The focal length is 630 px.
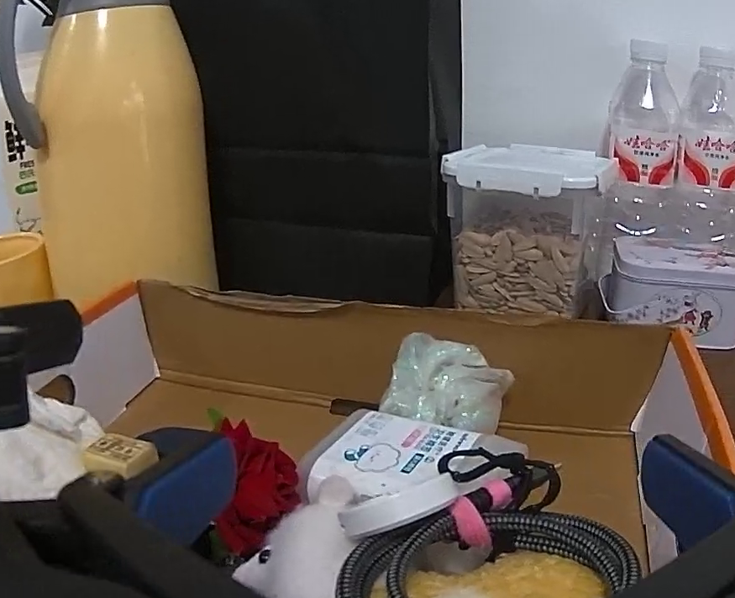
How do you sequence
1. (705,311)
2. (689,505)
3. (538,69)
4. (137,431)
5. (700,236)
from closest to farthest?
1. (689,505)
2. (137,431)
3. (705,311)
4. (700,236)
5. (538,69)

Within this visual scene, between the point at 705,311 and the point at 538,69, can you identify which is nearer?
the point at 705,311

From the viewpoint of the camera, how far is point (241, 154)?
20.86 inches

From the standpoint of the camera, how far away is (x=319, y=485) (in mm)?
244

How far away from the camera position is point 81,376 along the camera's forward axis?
1.100 ft

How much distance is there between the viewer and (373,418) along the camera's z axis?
0.286 metres

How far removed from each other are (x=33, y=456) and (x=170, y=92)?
0.280 m

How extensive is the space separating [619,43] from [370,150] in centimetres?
24.5

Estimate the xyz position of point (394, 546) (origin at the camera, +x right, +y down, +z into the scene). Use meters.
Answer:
(0.007, 0.077, 0.184)

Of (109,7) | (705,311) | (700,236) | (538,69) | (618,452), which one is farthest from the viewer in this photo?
(538,69)

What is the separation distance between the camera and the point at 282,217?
534mm

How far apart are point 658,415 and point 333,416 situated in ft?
0.604

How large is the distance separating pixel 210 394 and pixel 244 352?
0.038 metres

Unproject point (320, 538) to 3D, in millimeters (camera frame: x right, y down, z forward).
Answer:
(-18, 82, 205)

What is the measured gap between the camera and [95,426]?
0.288 meters

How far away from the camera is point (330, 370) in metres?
0.368

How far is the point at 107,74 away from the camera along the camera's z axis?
1.283ft

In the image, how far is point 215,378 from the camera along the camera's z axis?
0.396 metres

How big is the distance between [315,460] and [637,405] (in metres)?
0.181

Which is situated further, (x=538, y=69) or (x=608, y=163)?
(x=538, y=69)

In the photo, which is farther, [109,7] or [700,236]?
[700,236]

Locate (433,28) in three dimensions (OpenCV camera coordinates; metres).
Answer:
(0.045, -0.201, 0.432)

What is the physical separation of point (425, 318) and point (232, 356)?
0.129 metres
